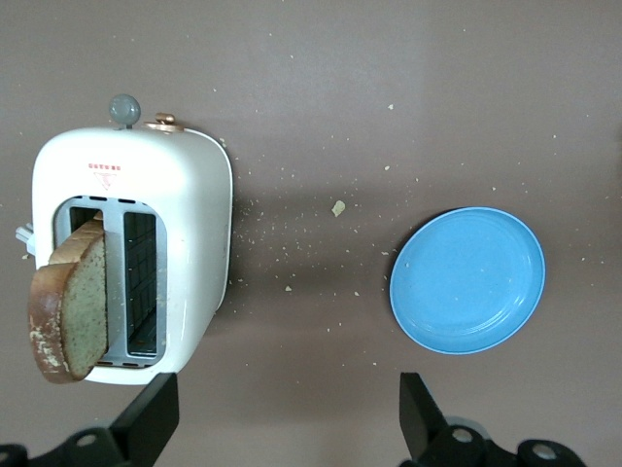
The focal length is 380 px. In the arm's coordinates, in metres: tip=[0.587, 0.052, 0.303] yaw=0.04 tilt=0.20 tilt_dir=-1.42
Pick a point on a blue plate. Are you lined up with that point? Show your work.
Blue plate: at (467, 277)
Going straight down, the gripper lands at: (299, 215)
Gap right in the picture ~ 0.217 m
Gap up in the picture ~ -0.089 m
Picture right, in the arm's axes = (cos(yaw), sin(yaw)) = (cos(0.04), sin(0.04)) = (0.999, 0.040)
Picture up, in the arm's axes = (-sin(yaw), cos(yaw)) = (-0.040, 0.999)
Move = gap right * picture right + gap up * picture up = 0.217 * (0.999, 0.040) + (-0.089) * (-0.040, 0.999) = (0.220, -0.080) m
New position = tip + move = (0.587, 0.052) + (0.220, -0.080) = (0.807, -0.028) m
Length of the move = sqrt(0.220**2 + (-0.080)**2) = 0.234 m
Lined up (within 0.02 m)? 0.234 >= 0.02, so no
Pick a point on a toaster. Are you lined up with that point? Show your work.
Toaster: at (156, 179)
Going straight down, the gripper lands at: (299, 215)
Gap right in the picture ~ -0.104 m
Gap up in the picture ~ 0.069 m
Picture right, in the arm's axes = (cos(yaw), sin(yaw)) = (cos(0.04), sin(0.04)) = (0.999, 0.040)
Picture up, in the arm's axes = (-sin(yaw), cos(yaw)) = (-0.040, 0.999)
Move = gap right * picture right + gap up * picture up = -0.104 * (0.999, 0.040) + 0.069 * (-0.040, 0.999) = (-0.107, 0.065) m
New position = tip + move = (0.587, 0.052) + (-0.107, 0.065) = (0.480, 0.117) m
Length of the move = sqrt((-0.107)**2 + 0.065**2) = 0.125 m
Lined up (within 0.02 m)? 0.125 >= 0.02, so no
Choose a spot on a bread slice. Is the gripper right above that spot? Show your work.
Bread slice: at (68, 287)
Going straight down, the gripper lands at: (299, 215)
Gap right in the picture ~ -0.154 m
Gap up in the picture ~ 0.005 m, ignoring height (the point only appears below the landing spot because of the viewpoint)
Picture right, in the arm's axes = (cos(yaw), sin(yaw)) = (cos(0.04), sin(0.04)) = (0.999, 0.040)
Picture up, in the arm's axes = (-sin(yaw), cos(yaw)) = (-0.040, 0.999)
Move = gap right * picture right + gap up * picture up = -0.154 * (0.999, 0.040) + 0.005 * (-0.040, 0.999) = (-0.154, -0.001) m
New position = tip + move = (0.587, 0.052) + (-0.154, -0.001) = (0.433, 0.051) m
Length of the move = sqrt((-0.154)**2 + (-0.001)**2) = 0.154 m
Lined up (within 0.02 m)? 0.154 >= 0.02, so no
